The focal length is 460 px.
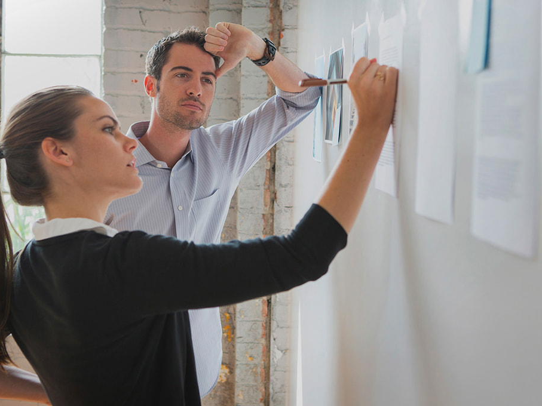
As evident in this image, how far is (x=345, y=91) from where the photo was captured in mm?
1150

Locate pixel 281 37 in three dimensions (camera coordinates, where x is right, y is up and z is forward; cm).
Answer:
(5, 79, 220)

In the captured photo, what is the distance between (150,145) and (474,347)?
1168 mm

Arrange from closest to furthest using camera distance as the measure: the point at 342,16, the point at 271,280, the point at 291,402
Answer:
the point at 271,280, the point at 342,16, the point at 291,402

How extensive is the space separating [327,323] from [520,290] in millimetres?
982

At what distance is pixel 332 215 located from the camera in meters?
0.75

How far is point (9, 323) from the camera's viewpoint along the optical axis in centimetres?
94

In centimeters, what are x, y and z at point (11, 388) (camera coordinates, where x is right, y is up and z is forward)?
(-63, -45, 110)

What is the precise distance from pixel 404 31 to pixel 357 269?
0.53 metres

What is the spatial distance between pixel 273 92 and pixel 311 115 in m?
0.64

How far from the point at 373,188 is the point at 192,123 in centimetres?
70

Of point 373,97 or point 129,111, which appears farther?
point 129,111

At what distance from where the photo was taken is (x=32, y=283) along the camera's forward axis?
0.87 m

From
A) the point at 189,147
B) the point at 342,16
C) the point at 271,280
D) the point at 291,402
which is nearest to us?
the point at 271,280

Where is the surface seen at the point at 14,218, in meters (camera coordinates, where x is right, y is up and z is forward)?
(-1.47, -0.09, 2.62)

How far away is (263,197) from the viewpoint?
2.31 meters

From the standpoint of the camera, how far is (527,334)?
0.44m

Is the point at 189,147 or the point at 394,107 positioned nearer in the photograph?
the point at 394,107

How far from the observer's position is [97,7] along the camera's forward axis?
2541 millimetres

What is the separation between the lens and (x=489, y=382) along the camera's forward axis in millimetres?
514

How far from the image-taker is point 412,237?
2.40 ft

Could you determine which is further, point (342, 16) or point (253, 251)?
point (342, 16)

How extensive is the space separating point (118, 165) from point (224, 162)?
2.09ft
